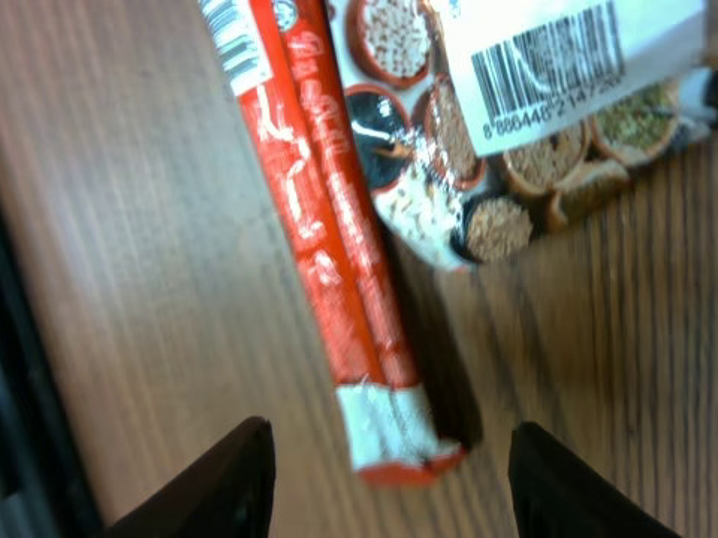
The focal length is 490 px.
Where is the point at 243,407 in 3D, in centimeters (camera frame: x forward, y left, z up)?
(16.5, 3.8, -4.6)

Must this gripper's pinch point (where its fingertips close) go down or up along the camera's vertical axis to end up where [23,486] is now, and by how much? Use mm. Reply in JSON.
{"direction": "down", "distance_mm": 55}

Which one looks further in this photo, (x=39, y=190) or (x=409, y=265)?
(x=39, y=190)

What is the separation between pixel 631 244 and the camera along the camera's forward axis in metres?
0.100

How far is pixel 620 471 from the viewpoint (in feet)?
0.375

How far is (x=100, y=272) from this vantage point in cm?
17.9

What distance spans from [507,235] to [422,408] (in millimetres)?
55

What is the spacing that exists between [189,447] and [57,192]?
103 millimetres

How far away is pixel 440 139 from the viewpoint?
0.302 feet

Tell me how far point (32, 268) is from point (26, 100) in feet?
0.207

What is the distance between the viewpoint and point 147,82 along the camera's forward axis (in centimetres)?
14.7

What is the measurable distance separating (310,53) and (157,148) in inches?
2.61

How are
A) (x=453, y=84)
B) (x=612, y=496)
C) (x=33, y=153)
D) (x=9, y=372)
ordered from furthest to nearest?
1. (x=9, y=372)
2. (x=33, y=153)
3. (x=453, y=84)
4. (x=612, y=496)

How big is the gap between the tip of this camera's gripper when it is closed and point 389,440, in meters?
0.037

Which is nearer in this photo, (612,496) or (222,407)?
(612,496)

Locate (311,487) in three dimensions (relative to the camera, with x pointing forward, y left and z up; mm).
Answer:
(161, 15, -72)

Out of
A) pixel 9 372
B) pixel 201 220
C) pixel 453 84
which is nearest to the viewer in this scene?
pixel 453 84

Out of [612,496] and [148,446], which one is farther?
[148,446]

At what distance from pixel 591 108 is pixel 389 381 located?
80 mm

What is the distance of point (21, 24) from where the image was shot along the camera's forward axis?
16.4cm

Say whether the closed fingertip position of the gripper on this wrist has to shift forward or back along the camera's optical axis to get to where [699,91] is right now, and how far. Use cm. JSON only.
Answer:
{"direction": "back", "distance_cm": 2.2}

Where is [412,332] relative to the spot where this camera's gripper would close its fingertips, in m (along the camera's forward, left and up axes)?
(0.034, -0.007, 0.018)

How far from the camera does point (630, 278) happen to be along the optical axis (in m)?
0.102

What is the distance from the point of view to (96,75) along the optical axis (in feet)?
0.509

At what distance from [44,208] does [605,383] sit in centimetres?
19.3

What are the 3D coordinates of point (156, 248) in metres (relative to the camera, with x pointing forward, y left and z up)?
(0.164, 0.066, 0.007)

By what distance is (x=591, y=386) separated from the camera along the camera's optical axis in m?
0.112
